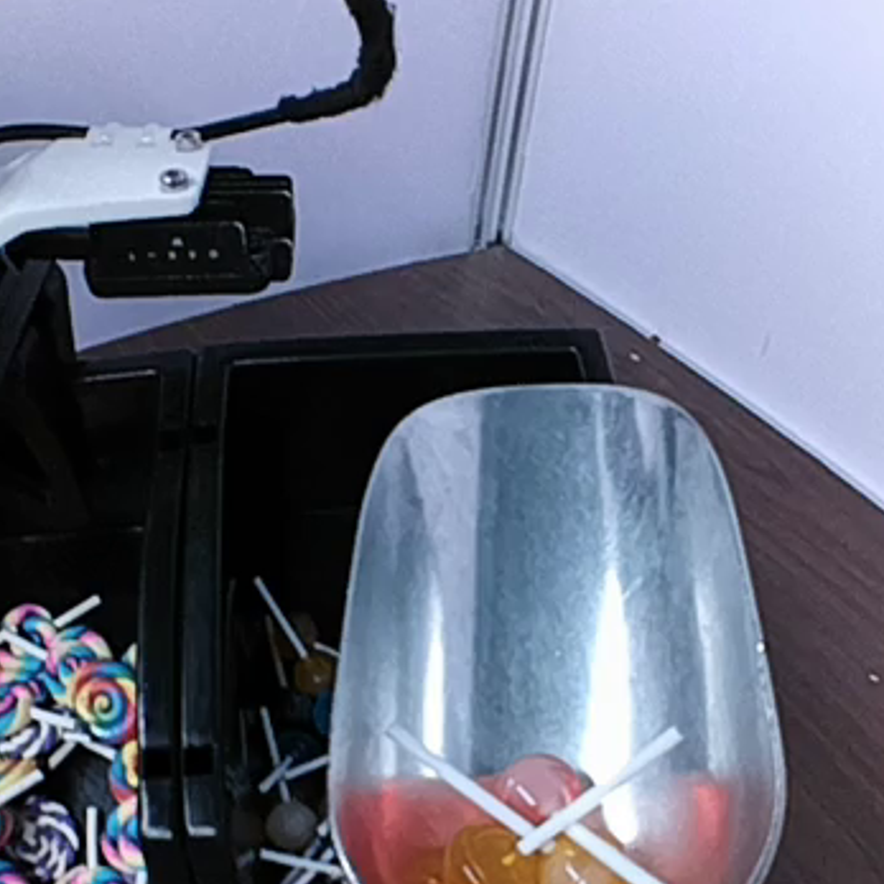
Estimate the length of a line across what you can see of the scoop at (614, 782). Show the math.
Physical size: about 5.8 cm
Edges: (331, 806), (783, 768)
Size in the image = sqrt((783 - 331)^2 + (806 - 768)^2) = 454 px
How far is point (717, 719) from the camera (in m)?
0.120
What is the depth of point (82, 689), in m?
0.238
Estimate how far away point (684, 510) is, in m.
0.138
